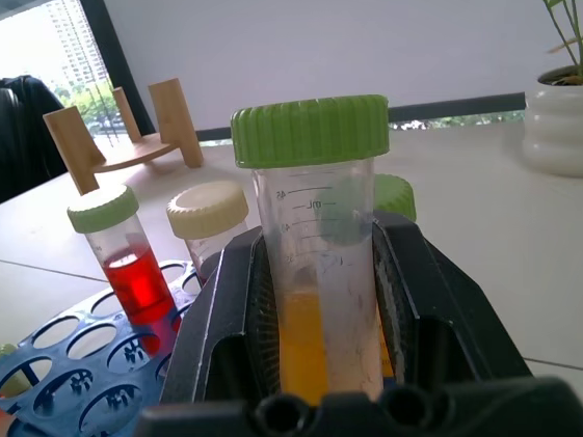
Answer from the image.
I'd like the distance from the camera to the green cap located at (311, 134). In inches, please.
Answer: 2.9 inches
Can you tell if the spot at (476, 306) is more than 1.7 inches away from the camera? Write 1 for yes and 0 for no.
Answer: 1
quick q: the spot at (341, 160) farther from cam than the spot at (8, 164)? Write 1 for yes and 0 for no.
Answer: 0
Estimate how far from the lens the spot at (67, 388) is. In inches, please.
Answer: 7.8 inches
